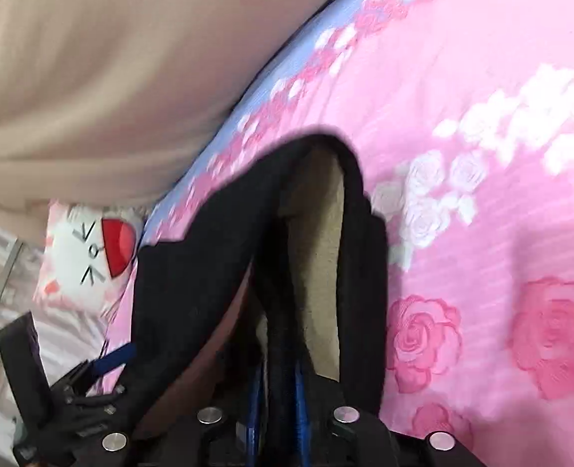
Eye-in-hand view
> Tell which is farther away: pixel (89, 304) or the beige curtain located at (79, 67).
pixel (89, 304)
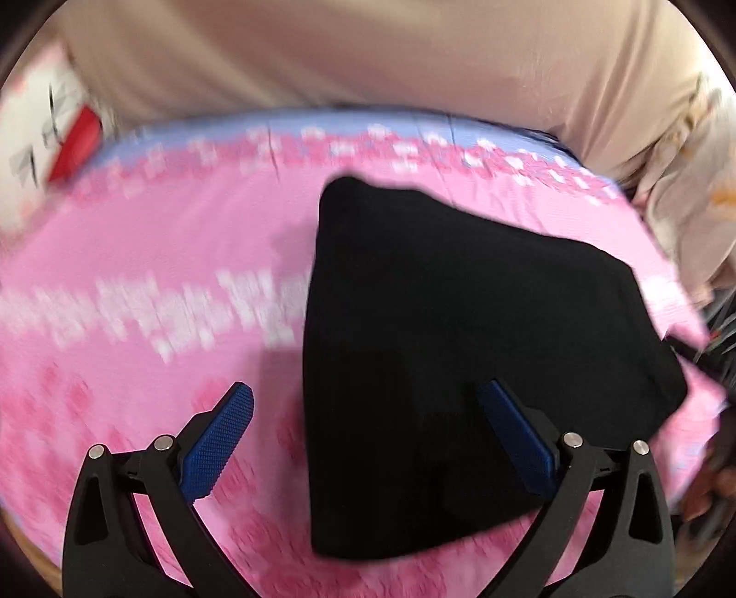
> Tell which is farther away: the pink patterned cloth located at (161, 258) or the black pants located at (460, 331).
the pink patterned cloth
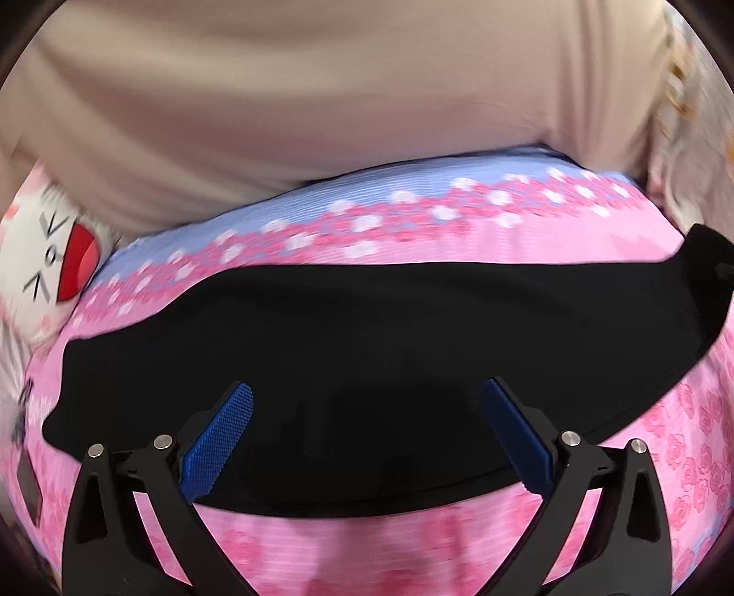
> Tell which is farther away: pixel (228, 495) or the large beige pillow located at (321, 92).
the large beige pillow located at (321, 92)
